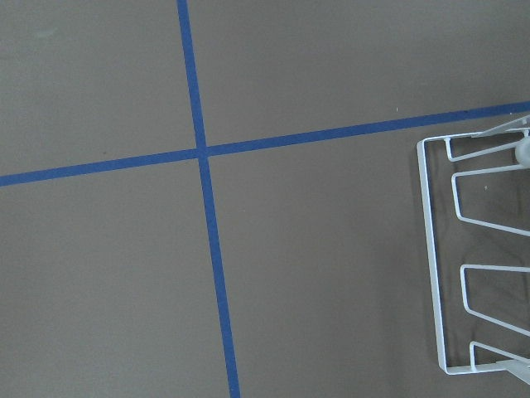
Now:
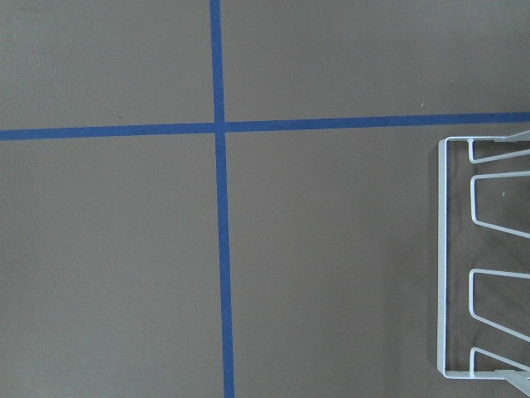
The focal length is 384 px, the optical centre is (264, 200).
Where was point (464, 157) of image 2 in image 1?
[443, 156]
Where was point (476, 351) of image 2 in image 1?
[475, 345]
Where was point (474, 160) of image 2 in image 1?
[453, 158]
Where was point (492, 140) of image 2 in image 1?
[469, 137]
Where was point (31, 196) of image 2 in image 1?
[27, 238]
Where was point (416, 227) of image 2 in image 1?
[404, 229]
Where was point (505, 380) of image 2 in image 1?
[506, 370]
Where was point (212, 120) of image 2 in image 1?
[194, 146]
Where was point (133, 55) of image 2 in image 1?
[112, 92]
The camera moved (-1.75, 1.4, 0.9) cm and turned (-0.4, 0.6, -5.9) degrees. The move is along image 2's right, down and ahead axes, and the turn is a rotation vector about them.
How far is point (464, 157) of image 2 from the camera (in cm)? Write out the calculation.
In image 1: (443, 156)
Lens distortion: small
With the camera's turn undone = (443, 156) rotated by (0.4, -0.6, 5.9) degrees = (442, 172)
Parallax in x = 442 - 464 = -22 px
Pixels from centre = 442 - 264 = 178 px
Depth = (focal length × move right - pixels from centre × move ahead) / parallax = (384 × (-1.75) - 178 × 0.9) / (-22) = (-672 - 160.2) / (-22) = -832.2 / (-22) = 37.8 cm
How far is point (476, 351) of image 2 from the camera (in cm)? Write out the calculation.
In image 1: (475, 345)
Lens distortion: small
With the camera's turn undone = (475, 345) rotated by (0.4, -0.6, 5.9) degrees = (454, 362)
Parallax in x = 454 - 476 = -22 px
Pixels from centre = 454 - 264 = 190 px
Depth = (focal length × move right - pixels from centre × move ahead) / parallax = (384 × (-1.75) - 190 × 0.9) / (-22) = (-672 - 171) / (-22) = -843 / (-22) = 38.3 cm
